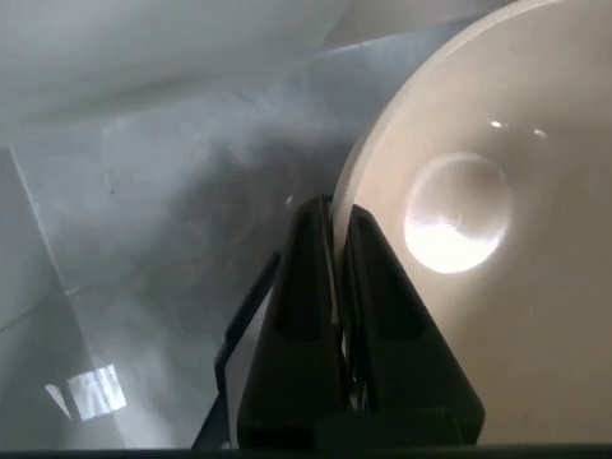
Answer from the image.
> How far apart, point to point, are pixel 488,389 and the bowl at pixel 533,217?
roughly 0.073 metres
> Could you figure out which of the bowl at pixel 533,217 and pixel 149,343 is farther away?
pixel 149,343
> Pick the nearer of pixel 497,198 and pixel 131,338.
pixel 497,198
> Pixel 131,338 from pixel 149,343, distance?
roughly 0.029 metres
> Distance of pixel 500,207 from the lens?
roughly 0.173 metres
